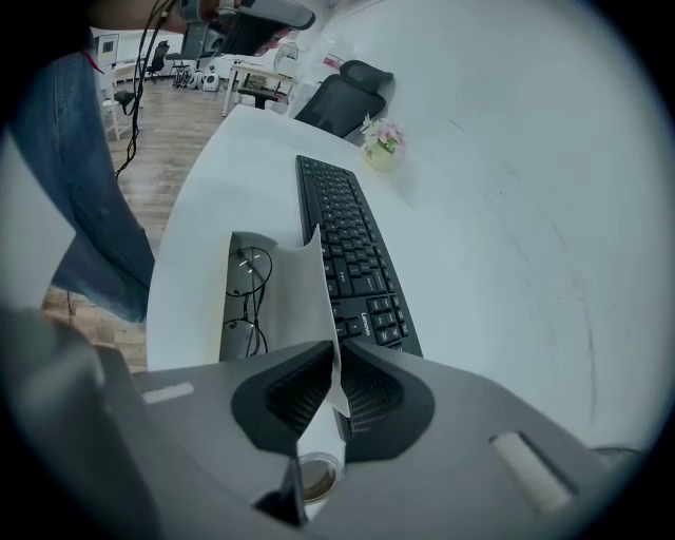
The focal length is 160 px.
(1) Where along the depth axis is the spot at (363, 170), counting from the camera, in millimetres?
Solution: About 450 millimetres
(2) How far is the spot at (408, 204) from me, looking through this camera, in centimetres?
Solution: About 52.2 centimetres
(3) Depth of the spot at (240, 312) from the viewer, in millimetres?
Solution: About 131 millimetres
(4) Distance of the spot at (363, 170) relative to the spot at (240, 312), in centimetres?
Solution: About 49.6 centimetres
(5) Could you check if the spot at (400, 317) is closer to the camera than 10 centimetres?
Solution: No
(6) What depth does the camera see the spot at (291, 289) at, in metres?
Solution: About 0.153 metres
